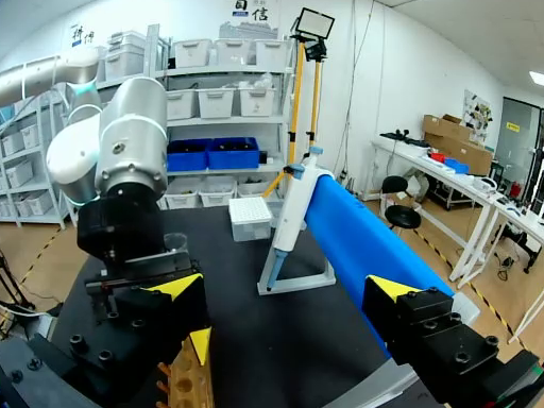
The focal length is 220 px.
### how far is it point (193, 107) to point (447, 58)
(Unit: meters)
roughly 3.709 m

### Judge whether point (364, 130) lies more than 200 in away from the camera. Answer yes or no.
no

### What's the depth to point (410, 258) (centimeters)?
roughly 13.2 cm

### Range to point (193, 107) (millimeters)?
roughly 1597 mm

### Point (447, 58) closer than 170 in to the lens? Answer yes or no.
yes

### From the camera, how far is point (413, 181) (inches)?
roughly 92.9 in

